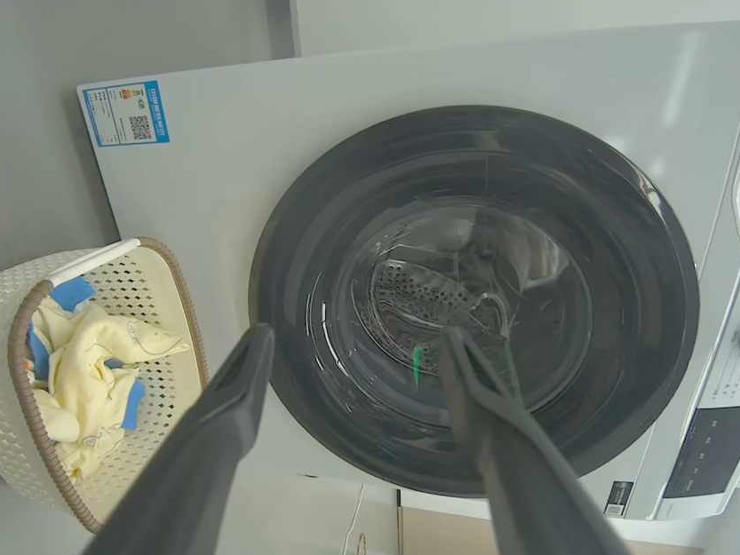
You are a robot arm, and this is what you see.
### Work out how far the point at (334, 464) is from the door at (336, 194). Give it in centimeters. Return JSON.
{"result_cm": 41.6}

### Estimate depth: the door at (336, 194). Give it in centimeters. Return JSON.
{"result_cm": 44.9}

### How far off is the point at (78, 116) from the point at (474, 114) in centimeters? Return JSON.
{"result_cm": 50.5}

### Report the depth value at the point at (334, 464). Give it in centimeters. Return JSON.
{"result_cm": 64.9}

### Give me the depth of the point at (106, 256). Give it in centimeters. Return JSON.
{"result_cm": 37.9}

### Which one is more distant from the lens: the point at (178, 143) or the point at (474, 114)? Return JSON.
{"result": "point at (178, 143)"}

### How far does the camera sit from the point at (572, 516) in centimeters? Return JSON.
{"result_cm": 6.6}

